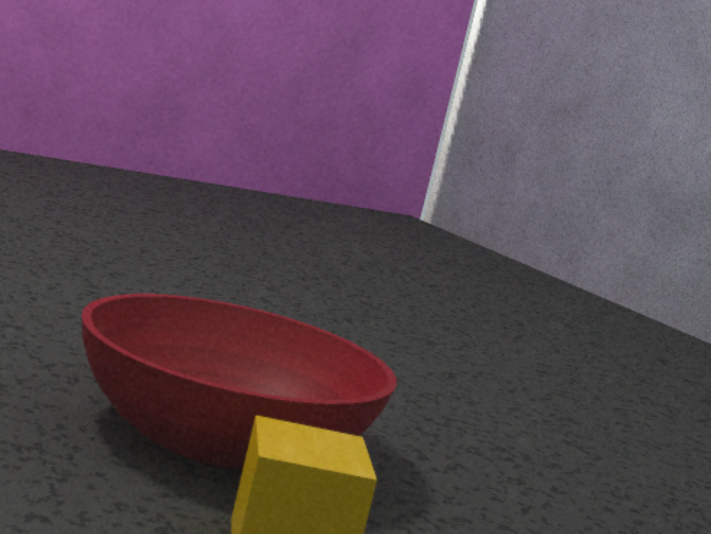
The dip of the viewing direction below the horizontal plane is 10 deg.
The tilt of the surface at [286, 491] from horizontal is 90 deg.
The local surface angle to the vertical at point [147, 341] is 33 deg.
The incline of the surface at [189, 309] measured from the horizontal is 76 deg.
